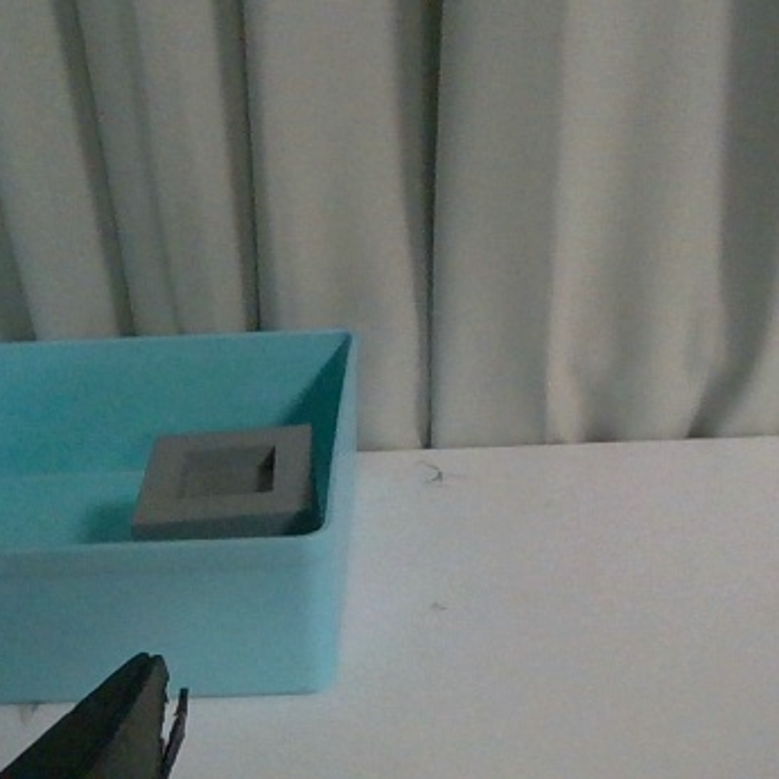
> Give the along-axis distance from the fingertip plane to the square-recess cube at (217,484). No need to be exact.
33 cm
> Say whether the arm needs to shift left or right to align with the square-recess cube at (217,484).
left
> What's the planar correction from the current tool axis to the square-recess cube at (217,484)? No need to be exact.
left: 12 cm, down: 18 cm
